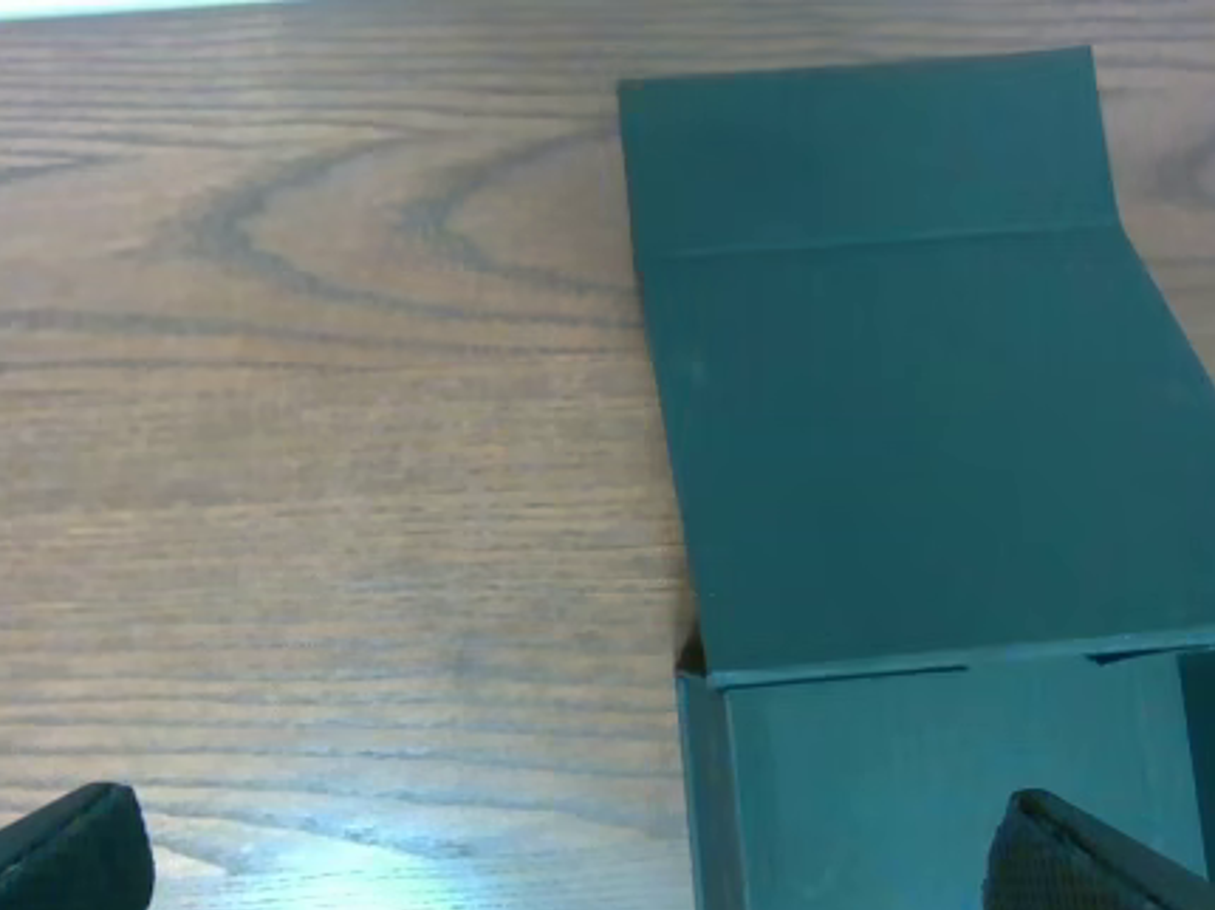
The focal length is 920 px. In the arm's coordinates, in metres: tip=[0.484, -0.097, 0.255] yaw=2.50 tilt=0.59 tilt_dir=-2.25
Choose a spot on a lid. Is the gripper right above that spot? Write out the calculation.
Lid: at (970, 479)
Where the gripper would land: (539, 687)
Gap right in the image ≈ 0.142 m
Gap up in the image ≈ 0.072 m
Image right, in the arm's axes = (cos(yaw), sin(yaw)) = (cos(2.50), sin(2.50)) = (-0.801, 0.598)
Image up, in the arm's axes = (-sin(yaw), cos(yaw)) = (-0.598, -0.801)
Move = gap right * image right + gap up * image up = 0.142 * (-0.801, 0.598) + 0.072 * (-0.598, -0.801) = (-0.157, 0.027) m
Target = tip + move = (0.484, -0.097) + (-0.157, 0.027) = (0.327, -0.070) m
Length of the move = sqrt((-0.157)^2 + 0.027^2) = 0.159 m
Lined up (within 0.02 m)? 0.159 >= 0.02, so no
